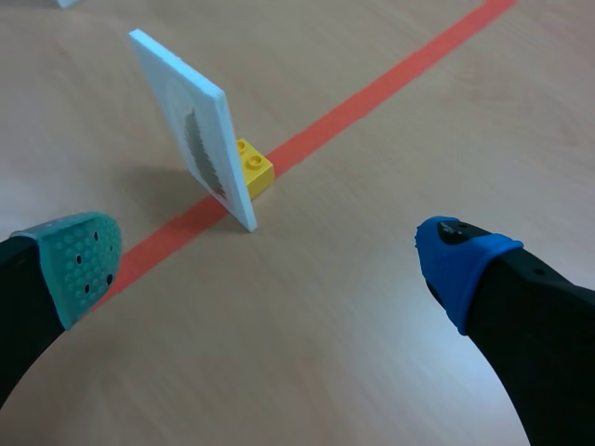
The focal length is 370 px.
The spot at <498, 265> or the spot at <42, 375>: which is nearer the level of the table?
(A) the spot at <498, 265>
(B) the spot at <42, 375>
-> B
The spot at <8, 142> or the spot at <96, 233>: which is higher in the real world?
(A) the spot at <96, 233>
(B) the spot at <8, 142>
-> A
